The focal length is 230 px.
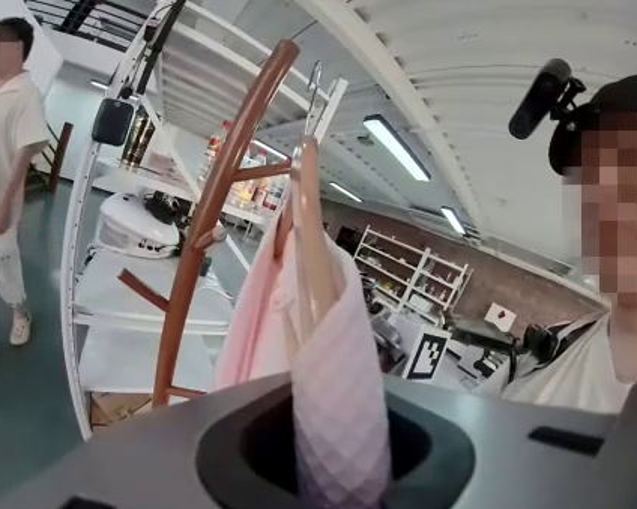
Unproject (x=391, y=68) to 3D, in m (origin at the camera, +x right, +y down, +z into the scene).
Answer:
(0.524, -1.386, 1.368)

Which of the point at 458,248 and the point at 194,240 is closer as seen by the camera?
the point at 194,240

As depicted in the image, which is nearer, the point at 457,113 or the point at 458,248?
the point at 457,113

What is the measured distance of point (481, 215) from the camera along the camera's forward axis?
3511mm

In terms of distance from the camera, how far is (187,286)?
0.293 metres

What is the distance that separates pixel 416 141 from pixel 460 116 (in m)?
0.730

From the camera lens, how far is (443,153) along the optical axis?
2.145 meters

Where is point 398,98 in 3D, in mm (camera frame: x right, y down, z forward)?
(631, -1258, 1559)

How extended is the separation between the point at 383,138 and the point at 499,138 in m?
1.081

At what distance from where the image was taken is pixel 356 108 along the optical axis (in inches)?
91.31

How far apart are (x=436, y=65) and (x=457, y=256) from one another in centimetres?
372.1

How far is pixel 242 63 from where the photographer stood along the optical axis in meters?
0.533

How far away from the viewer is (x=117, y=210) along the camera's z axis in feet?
2.771

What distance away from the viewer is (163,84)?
0.848 m

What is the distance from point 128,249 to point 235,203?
67.2 centimetres

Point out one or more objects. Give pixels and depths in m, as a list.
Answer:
- rack pole (215, 212): 0.282 m

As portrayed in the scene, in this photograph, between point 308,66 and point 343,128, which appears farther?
point 343,128

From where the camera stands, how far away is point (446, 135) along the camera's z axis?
2.015 meters
